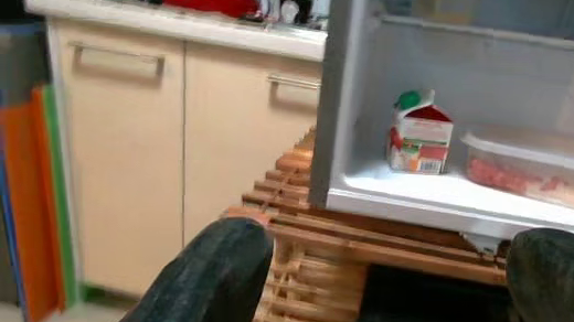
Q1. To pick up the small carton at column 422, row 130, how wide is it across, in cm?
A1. Around 7.5 cm.

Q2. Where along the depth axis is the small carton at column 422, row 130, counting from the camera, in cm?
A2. Around 56.9 cm.

